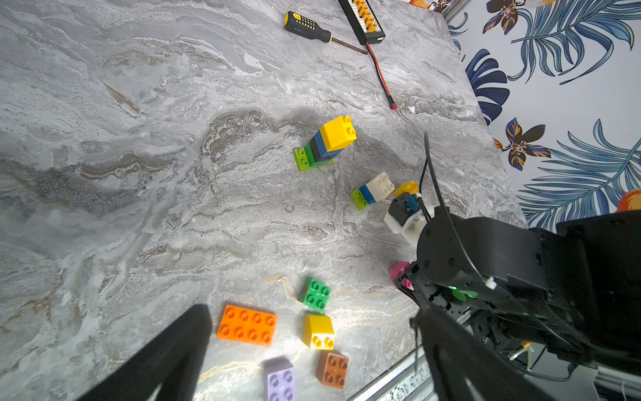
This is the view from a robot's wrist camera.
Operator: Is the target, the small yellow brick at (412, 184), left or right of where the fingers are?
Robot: right
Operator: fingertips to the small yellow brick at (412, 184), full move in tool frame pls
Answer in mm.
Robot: right 181 mm, down 92 mm, forward 313 mm
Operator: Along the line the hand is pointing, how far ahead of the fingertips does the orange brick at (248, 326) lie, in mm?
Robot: 102 mm
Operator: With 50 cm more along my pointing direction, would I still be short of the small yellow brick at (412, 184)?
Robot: no
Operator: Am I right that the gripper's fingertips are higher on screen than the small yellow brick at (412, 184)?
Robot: no
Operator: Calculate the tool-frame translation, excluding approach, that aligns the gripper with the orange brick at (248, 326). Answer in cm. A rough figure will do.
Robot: left 8 cm, down 16 cm
